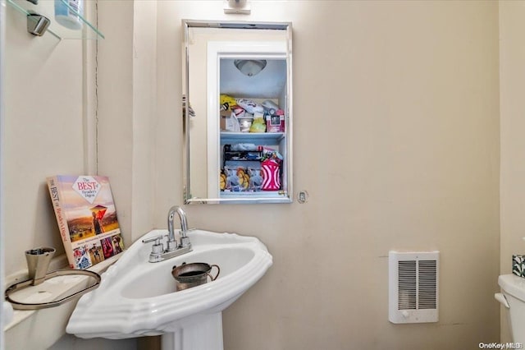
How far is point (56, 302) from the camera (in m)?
0.506
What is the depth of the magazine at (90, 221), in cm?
69.7
